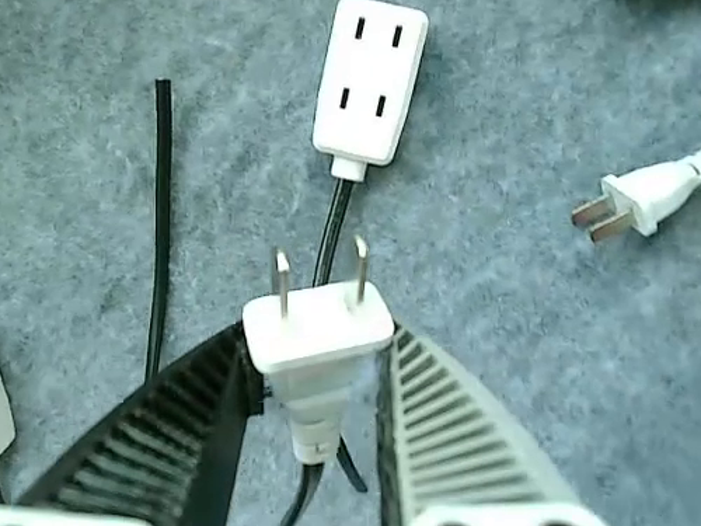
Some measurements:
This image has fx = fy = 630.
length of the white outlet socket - 50 millimetres.
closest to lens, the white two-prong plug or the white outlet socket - The white two-prong plug.
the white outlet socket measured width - 29 millimetres.
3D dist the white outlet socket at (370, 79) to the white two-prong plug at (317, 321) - 115 millimetres.
